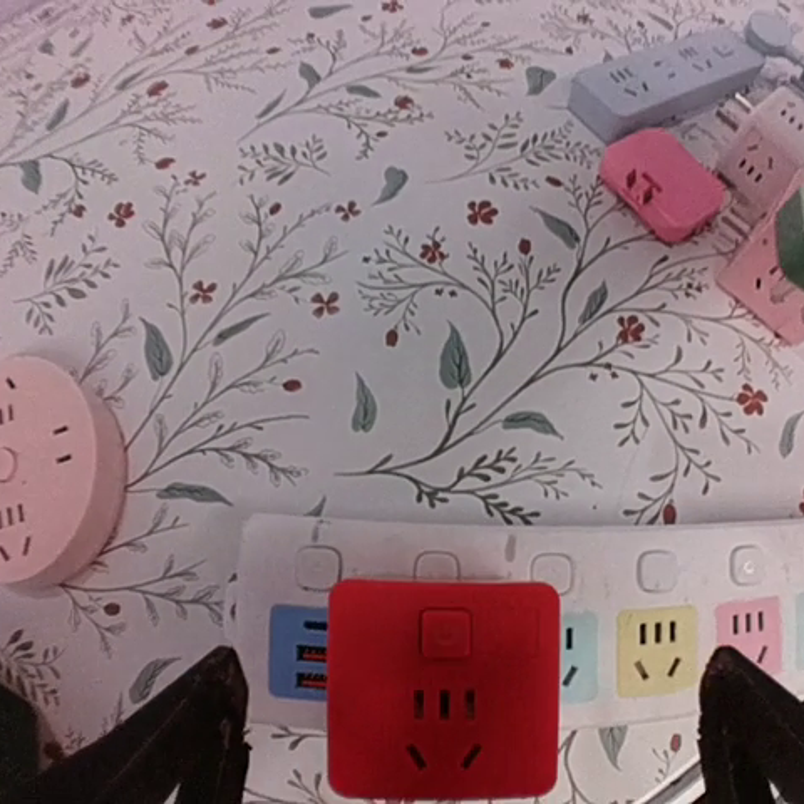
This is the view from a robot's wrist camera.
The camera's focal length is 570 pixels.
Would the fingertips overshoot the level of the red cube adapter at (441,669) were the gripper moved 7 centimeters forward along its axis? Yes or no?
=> Yes.
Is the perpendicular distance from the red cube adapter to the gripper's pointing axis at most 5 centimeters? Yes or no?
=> Yes.
